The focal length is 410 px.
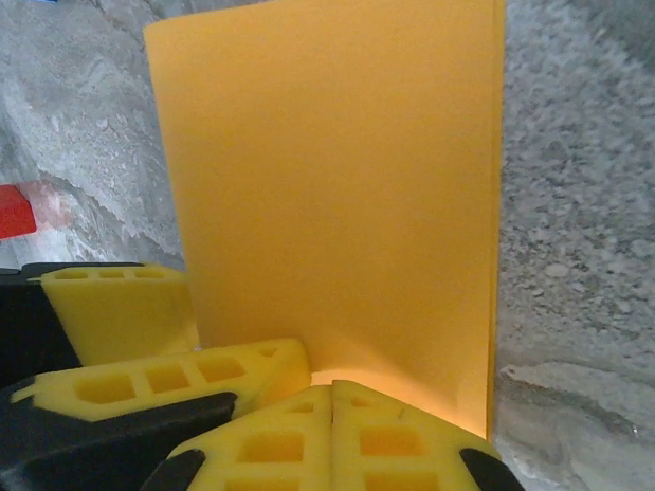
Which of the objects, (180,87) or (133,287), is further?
(133,287)

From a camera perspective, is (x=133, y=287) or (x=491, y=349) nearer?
(x=491, y=349)

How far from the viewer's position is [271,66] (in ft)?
0.323

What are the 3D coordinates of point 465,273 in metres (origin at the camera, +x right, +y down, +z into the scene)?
(0.027, 0.006, 0.081)

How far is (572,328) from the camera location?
2.75 inches

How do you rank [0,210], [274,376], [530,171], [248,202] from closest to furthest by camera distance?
1. [530,171]
2. [274,376]
3. [248,202]
4. [0,210]

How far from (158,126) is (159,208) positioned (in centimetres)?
3.6

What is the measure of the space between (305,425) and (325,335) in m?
0.043

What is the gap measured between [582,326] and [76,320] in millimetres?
142

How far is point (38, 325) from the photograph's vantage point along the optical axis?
0.130 m

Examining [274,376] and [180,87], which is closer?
[274,376]

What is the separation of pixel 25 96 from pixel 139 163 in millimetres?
179

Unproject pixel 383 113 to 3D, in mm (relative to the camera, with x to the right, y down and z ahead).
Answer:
(11, -27, 84)

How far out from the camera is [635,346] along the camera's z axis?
2.52 inches

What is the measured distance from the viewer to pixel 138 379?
84mm

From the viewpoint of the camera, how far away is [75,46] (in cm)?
19.4

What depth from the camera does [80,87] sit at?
8.03 inches

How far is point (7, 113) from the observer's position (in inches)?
13.41

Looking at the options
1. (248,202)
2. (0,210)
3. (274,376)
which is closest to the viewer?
(274,376)

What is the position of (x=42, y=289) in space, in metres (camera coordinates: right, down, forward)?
(-0.089, 0.014, 0.128)

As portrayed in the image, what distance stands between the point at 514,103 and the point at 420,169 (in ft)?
0.069

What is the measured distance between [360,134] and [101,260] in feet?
0.762

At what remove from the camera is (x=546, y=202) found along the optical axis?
6.7 cm
